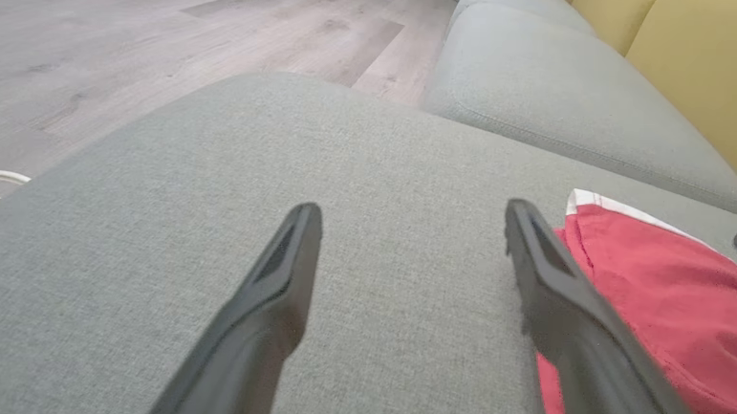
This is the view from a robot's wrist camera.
> Along the viewing direction, how far away is point 640,0? I need it in m. Round it.
Approximately 1.6 m.
> How far from the camera would you say point 364,3 is? I need it in m. Round it.
Approximately 2.6 m.
> Estimate the real-world distance between point 640,0 and point 596,55. I need it in m. Round it.
Approximately 0.6 m.
> Is point 335,140 nearer to the camera than point 365,24, or the other way round?
Point 335,140.
